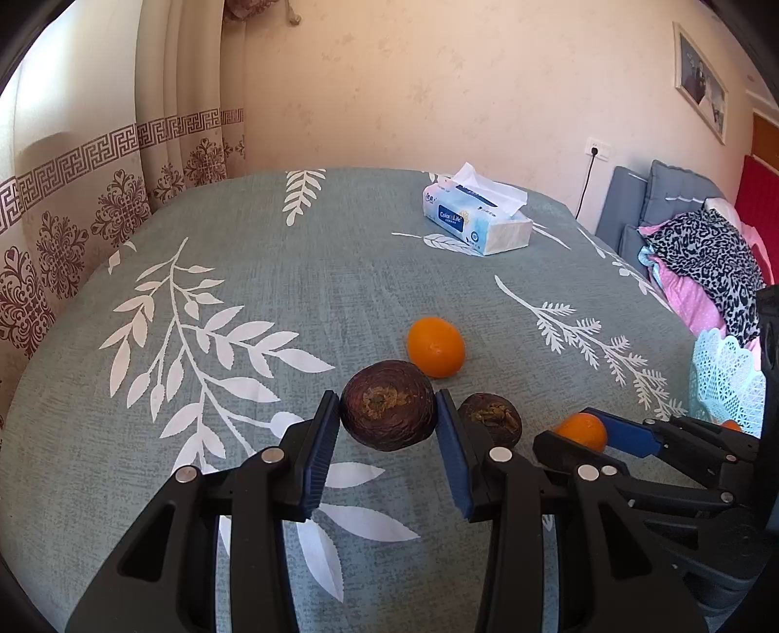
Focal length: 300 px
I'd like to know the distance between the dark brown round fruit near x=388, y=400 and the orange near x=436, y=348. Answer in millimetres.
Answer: About 82 mm.
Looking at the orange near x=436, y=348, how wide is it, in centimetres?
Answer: About 3.8 cm.
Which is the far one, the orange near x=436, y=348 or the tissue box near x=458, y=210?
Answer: The tissue box.
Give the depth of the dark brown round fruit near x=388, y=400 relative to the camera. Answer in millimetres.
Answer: About 115 mm.
